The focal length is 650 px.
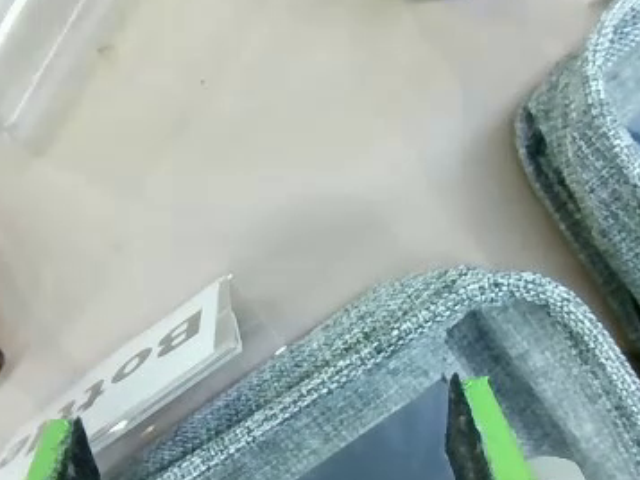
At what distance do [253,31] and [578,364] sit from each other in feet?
0.588

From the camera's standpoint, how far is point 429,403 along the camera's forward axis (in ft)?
0.780

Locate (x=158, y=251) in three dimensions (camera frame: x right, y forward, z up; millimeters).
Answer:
(-63, 251, -5)

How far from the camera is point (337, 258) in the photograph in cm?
24.9

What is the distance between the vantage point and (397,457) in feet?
0.774

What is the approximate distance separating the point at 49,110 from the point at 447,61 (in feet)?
0.555

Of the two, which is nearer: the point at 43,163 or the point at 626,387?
the point at 626,387

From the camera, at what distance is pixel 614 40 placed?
16.7cm

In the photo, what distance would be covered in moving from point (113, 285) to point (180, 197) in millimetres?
44

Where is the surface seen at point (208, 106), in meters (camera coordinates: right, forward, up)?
(-0.044, 0.257, 0.054)

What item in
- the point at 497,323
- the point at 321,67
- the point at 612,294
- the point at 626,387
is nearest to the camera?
the point at 626,387

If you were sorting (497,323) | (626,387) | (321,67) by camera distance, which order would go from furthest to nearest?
(321,67)
(497,323)
(626,387)

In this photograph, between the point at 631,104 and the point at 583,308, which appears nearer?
the point at 583,308

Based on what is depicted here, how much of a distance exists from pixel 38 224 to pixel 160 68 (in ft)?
0.274

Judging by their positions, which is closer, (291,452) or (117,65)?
(291,452)

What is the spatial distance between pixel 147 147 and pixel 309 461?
0.139 meters

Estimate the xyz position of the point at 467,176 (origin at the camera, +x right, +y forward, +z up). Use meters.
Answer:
(0.058, 0.250, 0.025)

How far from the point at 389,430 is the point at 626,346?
0.101 meters

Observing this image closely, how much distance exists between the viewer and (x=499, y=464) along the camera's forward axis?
0.108m

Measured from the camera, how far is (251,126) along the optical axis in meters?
0.255

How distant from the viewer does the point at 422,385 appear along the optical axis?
236 mm

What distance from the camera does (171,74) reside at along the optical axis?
0.851 feet

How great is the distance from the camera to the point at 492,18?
0.842 feet
